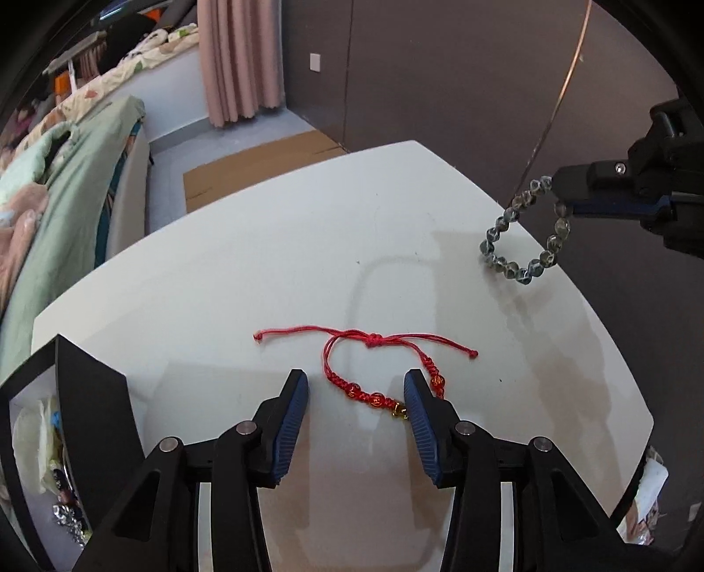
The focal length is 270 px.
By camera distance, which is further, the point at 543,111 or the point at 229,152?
the point at 229,152

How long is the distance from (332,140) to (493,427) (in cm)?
123.4

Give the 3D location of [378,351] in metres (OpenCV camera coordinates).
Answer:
(0.012, 0.023, 0.134)

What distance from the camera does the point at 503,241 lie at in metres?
0.18

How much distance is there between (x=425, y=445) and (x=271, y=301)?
10.7 cm

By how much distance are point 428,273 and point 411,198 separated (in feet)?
0.23

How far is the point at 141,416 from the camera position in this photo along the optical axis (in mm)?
105

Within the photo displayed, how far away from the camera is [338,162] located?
0.21m

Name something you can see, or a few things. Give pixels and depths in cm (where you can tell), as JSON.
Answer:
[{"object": "white table", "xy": [265, 264], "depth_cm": 15.6}, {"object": "grey bead bracelet", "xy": [518, 246]}, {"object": "red cord bracelet", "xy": [374, 364]}, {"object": "dark panel wall", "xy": [441, 79]}, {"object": "black jewelry box", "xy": [48, 440]}]

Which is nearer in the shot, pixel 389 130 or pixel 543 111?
pixel 543 111

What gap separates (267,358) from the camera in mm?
129

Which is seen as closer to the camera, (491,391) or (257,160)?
(491,391)

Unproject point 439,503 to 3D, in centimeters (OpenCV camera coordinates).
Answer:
(4.0, 9.2, 9.7)

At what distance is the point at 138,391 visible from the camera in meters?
0.11

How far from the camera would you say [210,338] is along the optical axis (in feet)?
0.43

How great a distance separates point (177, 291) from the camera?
0.14m

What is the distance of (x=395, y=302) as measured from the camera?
5.85 inches

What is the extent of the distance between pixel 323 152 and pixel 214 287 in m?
1.05
